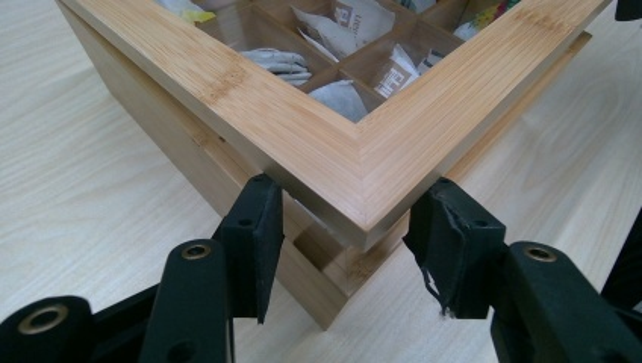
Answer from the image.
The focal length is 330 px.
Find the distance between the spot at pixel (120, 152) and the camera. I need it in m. 0.216m from the camera.
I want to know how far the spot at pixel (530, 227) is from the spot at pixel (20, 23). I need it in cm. Roughly 42.9cm.
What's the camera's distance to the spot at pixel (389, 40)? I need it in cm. Around 18.7cm.
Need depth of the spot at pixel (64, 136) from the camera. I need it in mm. About 219mm.
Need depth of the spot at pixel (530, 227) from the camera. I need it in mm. 212mm or so.
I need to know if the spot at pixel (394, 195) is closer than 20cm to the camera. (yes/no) yes
